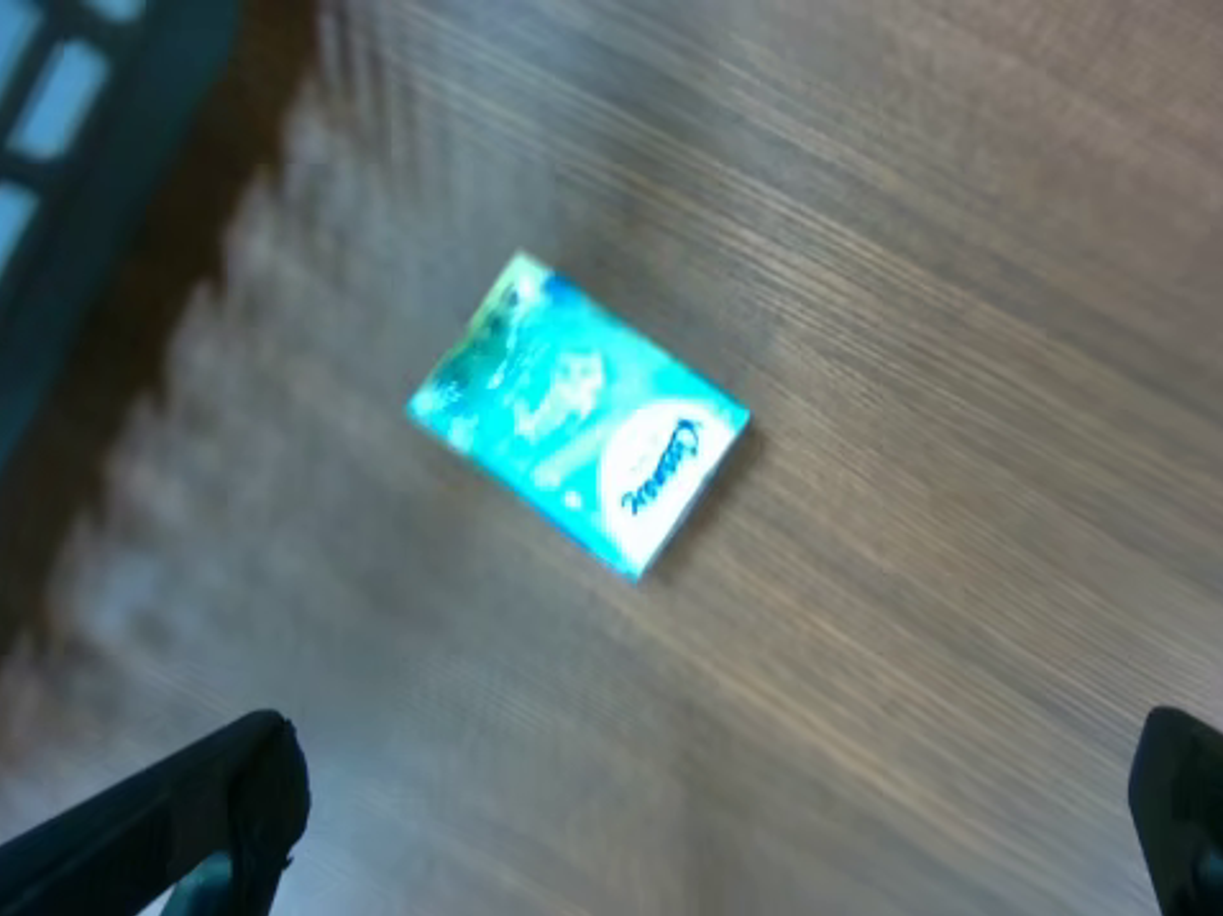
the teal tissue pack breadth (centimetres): 5.0
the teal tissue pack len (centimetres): 7.2
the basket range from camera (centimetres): 18.7
